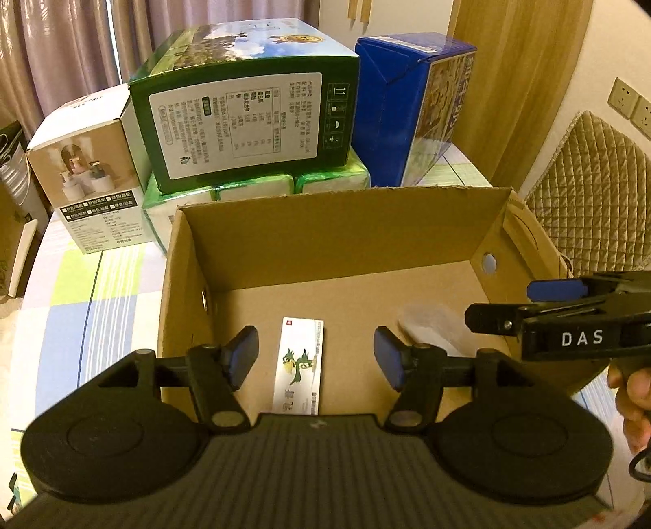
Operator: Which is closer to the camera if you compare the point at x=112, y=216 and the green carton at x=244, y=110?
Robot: the green carton at x=244, y=110
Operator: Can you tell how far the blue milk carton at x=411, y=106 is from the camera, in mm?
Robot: around 300 millimetres
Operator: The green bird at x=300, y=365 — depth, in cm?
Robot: around 25.7 centimetres
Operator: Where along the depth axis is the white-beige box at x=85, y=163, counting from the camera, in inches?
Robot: around 9.6 inches
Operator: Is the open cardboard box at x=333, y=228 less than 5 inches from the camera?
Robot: no
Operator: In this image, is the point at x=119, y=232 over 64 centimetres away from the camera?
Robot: no
